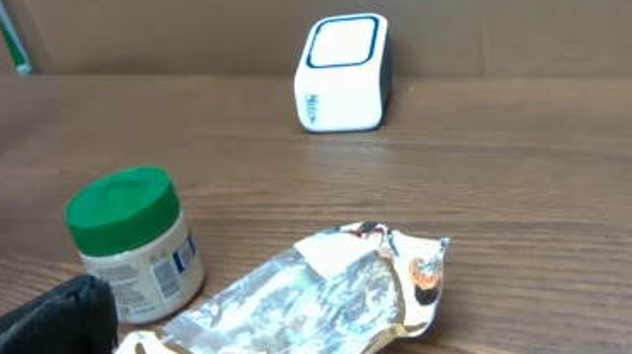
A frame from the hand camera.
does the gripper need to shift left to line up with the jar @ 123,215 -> yes
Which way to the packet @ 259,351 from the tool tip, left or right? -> Left, no doubt.
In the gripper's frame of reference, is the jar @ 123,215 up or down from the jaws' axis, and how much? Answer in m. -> You'd move 0.127 metres down.
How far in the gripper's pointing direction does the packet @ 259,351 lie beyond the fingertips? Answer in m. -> Looks like 0.135 metres.
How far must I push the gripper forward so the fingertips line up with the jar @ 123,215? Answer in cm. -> 19.9 centimetres ahead.
